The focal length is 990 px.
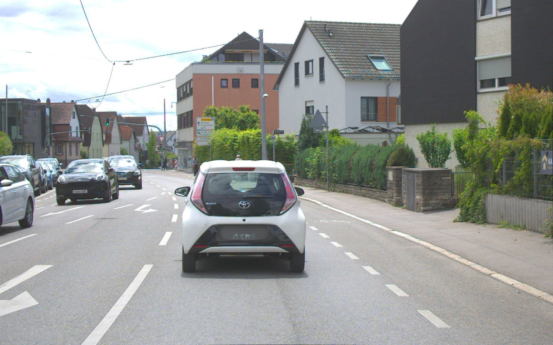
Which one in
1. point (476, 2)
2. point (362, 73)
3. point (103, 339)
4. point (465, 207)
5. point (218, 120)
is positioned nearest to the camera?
point (103, 339)

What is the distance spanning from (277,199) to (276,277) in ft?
3.30

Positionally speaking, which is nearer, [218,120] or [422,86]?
[422,86]

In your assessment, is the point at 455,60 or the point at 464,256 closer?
the point at 464,256

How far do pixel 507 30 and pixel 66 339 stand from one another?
3134 cm

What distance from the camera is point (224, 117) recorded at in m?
78.6

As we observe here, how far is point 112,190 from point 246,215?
21.9 meters

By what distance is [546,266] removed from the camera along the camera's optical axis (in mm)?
13384

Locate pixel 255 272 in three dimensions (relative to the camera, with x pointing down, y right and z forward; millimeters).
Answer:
(1332, -251, 12733)

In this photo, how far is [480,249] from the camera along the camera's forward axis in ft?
51.5

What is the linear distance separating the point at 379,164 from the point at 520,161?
1409 cm

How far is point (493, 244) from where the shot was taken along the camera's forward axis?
16.2 metres

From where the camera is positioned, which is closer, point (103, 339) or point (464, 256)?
point (103, 339)

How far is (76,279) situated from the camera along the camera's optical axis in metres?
12.1

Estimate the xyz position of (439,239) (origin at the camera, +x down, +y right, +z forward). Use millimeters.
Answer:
(1282, 2987, 17894)

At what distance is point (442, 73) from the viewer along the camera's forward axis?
1609 inches

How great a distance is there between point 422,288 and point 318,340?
367 centimetres

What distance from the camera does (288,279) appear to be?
39.9 feet

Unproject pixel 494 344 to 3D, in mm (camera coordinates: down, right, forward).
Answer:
(1439, 1818, 8138)

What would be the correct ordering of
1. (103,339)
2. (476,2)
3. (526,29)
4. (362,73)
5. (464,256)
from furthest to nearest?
(362,73)
(476,2)
(526,29)
(464,256)
(103,339)

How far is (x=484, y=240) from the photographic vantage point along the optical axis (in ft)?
56.0

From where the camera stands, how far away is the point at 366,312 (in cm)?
967

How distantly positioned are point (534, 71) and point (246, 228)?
25.6m
